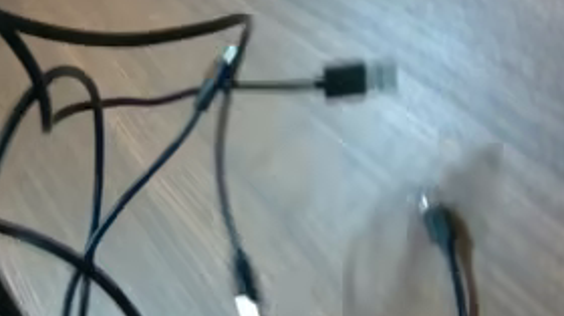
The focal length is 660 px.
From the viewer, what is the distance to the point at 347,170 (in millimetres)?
343

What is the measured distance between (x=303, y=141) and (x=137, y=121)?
13.0 cm

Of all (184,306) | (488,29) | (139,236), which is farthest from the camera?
(139,236)

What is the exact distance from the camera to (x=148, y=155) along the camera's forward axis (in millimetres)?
419

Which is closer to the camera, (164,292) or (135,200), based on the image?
(164,292)

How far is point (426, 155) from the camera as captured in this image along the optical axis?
32.4 centimetres

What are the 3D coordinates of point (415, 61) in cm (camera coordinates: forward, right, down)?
(34.2, 6.3, -4.7)

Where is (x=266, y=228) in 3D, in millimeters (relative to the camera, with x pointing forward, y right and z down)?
(356, -9, 38)

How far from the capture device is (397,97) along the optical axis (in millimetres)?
341

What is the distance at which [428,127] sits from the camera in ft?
1.078

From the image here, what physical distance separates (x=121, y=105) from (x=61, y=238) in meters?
0.103

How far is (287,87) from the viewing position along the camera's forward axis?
1.243 ft

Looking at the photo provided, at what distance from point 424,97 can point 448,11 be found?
0.146 ft

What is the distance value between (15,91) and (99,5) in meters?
0.109

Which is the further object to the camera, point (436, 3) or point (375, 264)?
point (436, 3)

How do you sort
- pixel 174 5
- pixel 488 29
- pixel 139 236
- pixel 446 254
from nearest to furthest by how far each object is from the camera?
1. pixel 446 254
2. pixel 488 29
3. pixel 139 236
4. pixel 174 5

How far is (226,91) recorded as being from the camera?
40.1 cm

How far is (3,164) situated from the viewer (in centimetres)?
50.5

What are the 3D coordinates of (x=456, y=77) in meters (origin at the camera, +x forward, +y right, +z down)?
(0.329, 0.078, -0.037)

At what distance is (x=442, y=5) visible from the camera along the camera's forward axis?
34.5 cm

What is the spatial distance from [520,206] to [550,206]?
11 mm

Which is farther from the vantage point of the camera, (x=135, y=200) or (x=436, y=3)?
(x=135, y=200)

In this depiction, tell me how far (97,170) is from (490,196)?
0.255 m
